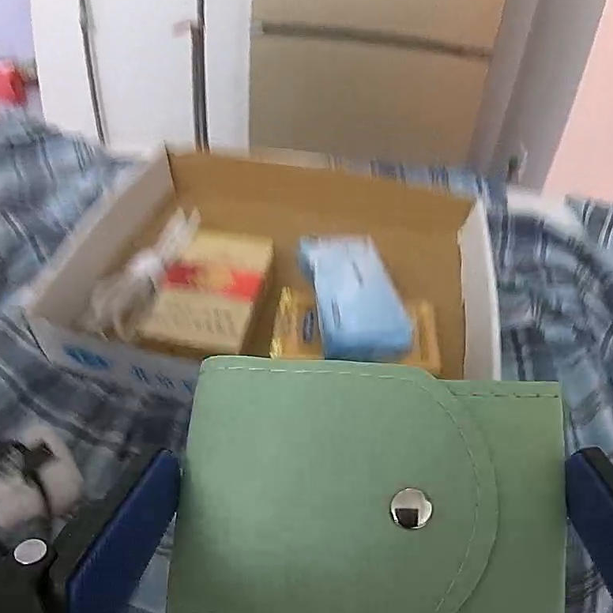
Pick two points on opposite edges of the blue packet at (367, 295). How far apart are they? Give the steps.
Actual span ~ 4.2 cm
Opposite edges: (315, 309), (396, 288)
Span in pixels = sqrt((396 - 315)**2 + (309 - 288)**2) = 84 px
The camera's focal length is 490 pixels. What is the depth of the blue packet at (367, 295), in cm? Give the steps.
Distance = focal length * actual span / span in pixels = 490 * 4.2 / 84 = 24.5 cm
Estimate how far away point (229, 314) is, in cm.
24.6
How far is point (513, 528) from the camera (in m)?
0.10
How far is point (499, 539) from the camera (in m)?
0.10
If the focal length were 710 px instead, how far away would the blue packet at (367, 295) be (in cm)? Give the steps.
Distance = focal length * actual span / span in pixels = 710 * 4.2 / 84 = 35.5 cm
